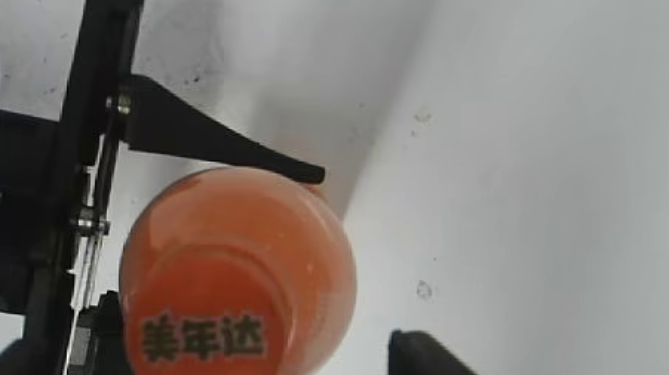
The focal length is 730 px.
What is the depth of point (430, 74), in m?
0.350
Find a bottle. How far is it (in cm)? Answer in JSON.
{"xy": [239, 267], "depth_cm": 13.0}
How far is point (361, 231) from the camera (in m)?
0.360
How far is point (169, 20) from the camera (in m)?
0.367
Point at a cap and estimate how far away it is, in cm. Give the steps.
Pixel: (205, 323)
Edges: (126, 330), (287, 330)
Size in the image = 287 - 126 = 161 px
Real size ≈ 2.9 cm
Depth = focal length × real size / size in the image = 730 × 2.9 / 161 = 13.1 cm
